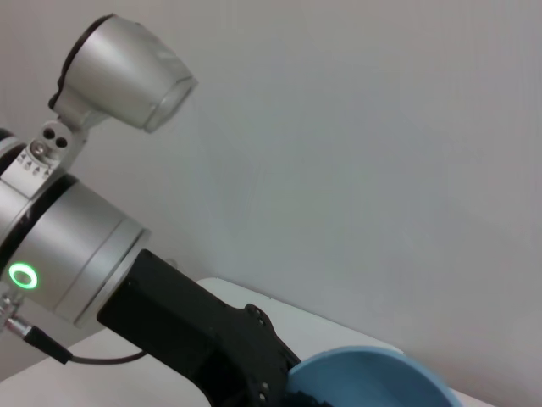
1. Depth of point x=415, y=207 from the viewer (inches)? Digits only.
17.4
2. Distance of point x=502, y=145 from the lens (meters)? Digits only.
0.358
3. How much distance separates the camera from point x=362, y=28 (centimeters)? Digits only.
41.7
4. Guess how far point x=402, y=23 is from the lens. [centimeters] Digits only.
38.5
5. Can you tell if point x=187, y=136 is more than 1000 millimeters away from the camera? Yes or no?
No.
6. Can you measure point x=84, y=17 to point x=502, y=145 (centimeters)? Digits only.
63.6
